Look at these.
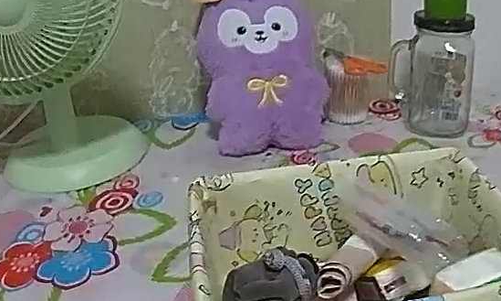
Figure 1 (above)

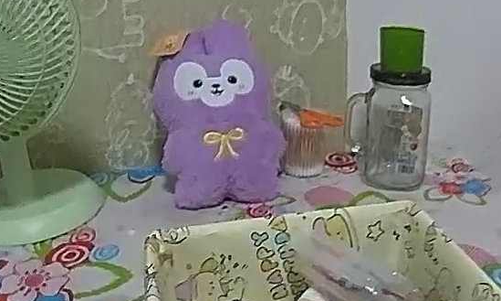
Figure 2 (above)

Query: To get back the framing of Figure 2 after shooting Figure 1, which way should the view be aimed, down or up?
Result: up
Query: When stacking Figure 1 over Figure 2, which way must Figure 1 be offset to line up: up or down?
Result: down
